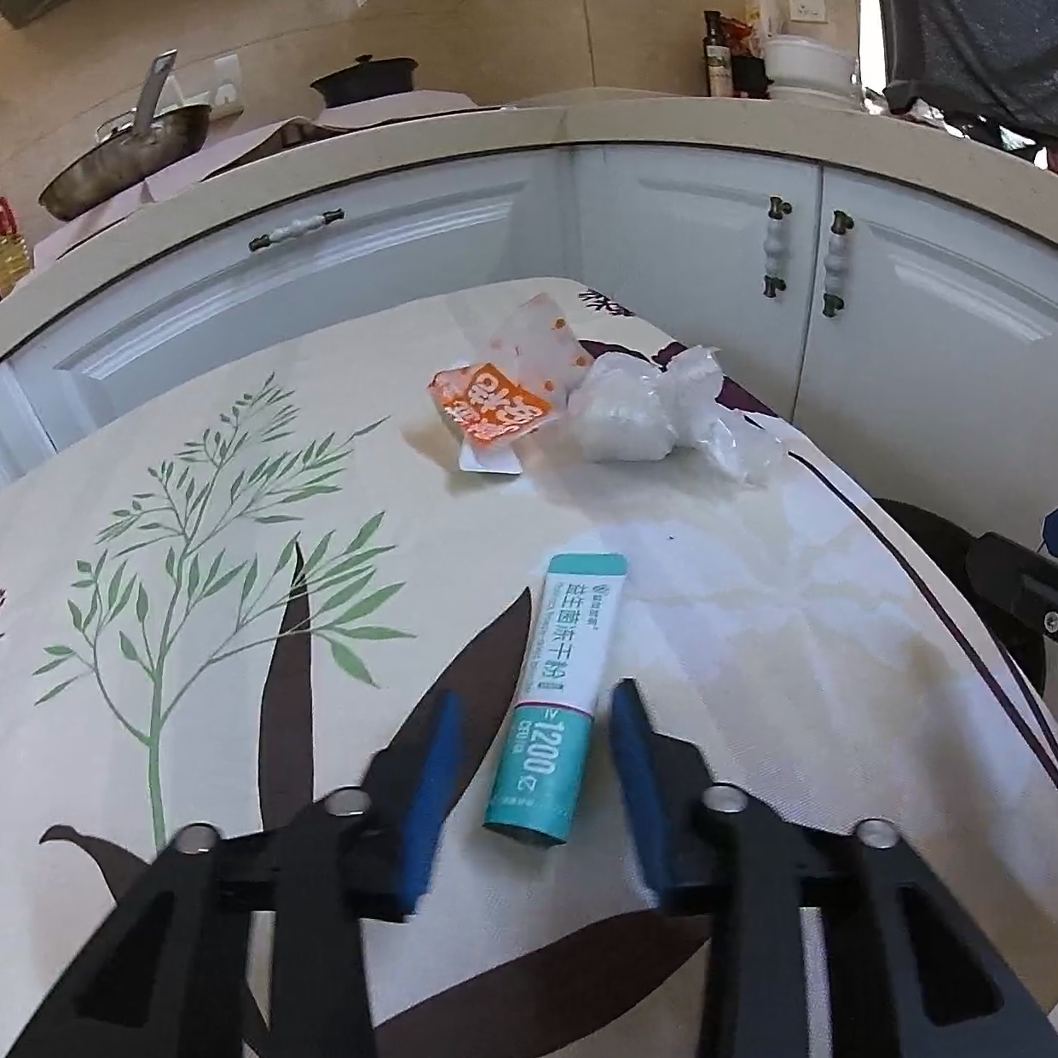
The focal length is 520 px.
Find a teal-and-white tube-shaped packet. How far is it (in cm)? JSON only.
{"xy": [534, 798], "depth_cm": 10.1}
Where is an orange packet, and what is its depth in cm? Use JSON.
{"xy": [482, 398], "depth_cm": 20.3}
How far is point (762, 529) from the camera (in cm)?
16.4
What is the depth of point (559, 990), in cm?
8.2
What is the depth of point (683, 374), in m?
0.16
